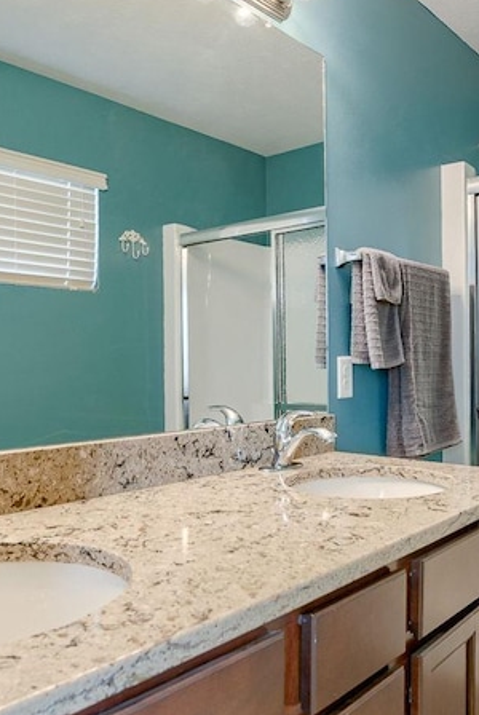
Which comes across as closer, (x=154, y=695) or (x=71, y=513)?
(x=154, y=695)

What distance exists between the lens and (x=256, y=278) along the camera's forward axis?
5.49 feet

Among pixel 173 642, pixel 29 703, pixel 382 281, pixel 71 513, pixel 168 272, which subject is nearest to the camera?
pixel 29 703

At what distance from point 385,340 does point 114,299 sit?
3.01ft

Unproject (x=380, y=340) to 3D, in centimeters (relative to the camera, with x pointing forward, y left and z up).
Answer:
(191, -40, 5)

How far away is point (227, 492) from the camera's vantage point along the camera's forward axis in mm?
1311

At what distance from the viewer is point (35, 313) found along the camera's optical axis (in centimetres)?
119

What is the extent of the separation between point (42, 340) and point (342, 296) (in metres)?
0.99

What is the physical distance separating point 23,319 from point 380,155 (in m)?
1.40

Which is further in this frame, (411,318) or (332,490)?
(411,318)

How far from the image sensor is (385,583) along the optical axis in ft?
3.21

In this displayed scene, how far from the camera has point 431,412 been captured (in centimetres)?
214

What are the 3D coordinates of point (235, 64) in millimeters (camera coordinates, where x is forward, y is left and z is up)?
(1619, 11, 718)

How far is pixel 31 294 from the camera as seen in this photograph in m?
1.18

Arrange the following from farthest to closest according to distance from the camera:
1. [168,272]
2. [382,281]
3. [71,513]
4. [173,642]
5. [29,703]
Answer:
[382,281] > [168,272] > [71,513] > [173,642] > [29,703]

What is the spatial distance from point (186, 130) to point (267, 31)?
1.44ft

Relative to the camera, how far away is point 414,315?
2.08 metres

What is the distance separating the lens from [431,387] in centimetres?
215

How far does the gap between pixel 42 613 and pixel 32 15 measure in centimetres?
102

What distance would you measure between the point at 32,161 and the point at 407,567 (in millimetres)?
950

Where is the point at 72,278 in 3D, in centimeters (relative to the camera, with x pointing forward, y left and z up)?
(125, 32, 15)

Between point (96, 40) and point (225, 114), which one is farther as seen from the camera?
point (225, 114)

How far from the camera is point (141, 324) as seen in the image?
4.49ft
